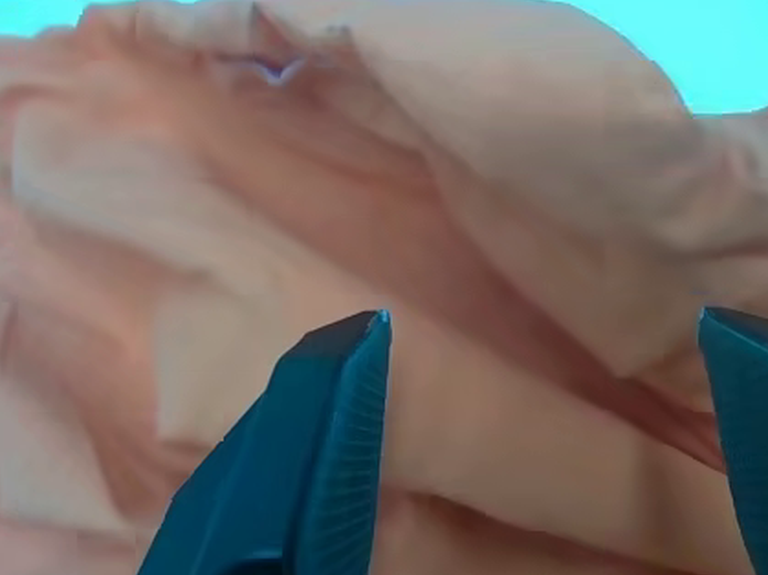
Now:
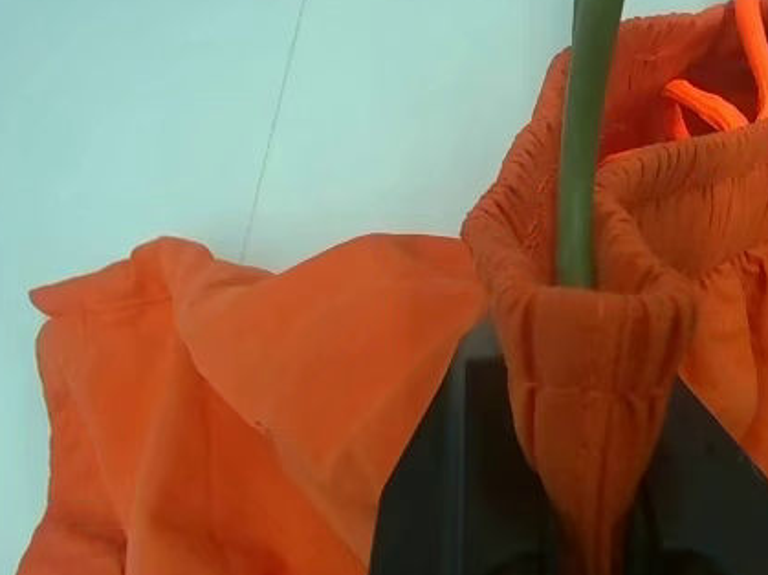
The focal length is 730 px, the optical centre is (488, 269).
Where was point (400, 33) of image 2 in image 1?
out of view
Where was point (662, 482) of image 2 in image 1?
on the gripper
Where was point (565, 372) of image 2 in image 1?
moved
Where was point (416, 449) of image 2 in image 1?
on the gripper
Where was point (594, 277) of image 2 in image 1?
moved
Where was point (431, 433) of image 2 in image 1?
on the gripper
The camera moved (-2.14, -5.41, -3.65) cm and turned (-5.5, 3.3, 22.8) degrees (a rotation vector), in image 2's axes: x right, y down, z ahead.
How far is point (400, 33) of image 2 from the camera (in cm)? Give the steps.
Match in image 1: out of view, so can't triangulate
Depth by eye ≈ 34.3 cm
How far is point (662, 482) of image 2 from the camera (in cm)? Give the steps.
Match in image 1: it moves with the camera, so can't triangulate
Depth by eye ≈ 6.0 cm
